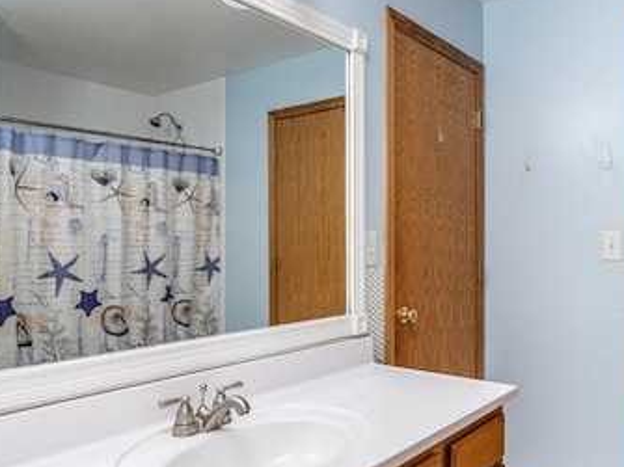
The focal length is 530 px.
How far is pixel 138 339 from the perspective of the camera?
4.26ft

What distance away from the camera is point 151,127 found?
4.55 ft

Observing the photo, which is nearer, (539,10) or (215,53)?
(215,53)

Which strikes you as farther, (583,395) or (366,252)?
(583,395)

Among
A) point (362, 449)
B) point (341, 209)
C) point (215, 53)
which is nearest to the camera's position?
point (362, 449)

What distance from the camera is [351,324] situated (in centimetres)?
178

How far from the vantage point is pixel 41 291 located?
1177 mm

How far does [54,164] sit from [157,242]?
29cm

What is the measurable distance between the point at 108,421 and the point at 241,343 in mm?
388

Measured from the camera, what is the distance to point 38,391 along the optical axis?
1.09 m

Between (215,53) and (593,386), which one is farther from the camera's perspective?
(593,386)

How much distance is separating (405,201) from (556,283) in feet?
2.87

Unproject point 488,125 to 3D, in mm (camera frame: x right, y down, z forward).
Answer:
(873, -525, 2537)

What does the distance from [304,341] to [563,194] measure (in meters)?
1.43

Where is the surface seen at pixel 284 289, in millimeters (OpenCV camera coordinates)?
(-76, 172, 1628)

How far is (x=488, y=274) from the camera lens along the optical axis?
2529mm

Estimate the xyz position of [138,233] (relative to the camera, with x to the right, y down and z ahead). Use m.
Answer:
(-0.41, 0.00, 1.36)

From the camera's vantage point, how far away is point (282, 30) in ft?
5.32

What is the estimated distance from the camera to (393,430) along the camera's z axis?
45.3 inches

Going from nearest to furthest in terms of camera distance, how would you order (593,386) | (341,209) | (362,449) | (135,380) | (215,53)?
(362,449)
(135,380)
(215,53)
(341,209)
(593,386)

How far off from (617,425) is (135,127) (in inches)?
85.7

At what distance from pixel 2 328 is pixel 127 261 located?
0.30 meters

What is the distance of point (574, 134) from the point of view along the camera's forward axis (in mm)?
2264
